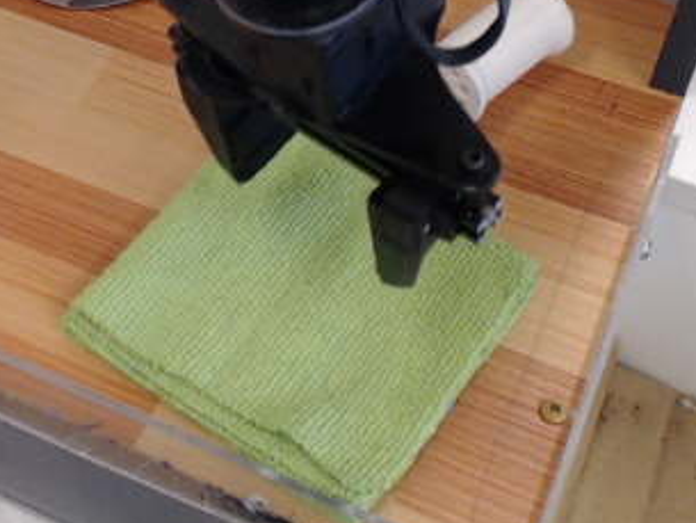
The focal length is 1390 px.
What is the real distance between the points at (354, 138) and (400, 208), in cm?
2.1
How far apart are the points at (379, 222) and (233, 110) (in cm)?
5.5
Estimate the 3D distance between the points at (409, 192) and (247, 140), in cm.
6.9
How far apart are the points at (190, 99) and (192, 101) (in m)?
0.001
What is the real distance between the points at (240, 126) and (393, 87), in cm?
6.2
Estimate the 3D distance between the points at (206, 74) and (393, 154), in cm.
6.1
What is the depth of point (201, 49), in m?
0.366
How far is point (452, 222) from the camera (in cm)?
33.4
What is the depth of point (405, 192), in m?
0.331
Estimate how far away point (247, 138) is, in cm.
38.8
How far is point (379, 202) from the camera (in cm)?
33.5
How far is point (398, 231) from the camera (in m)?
0.336
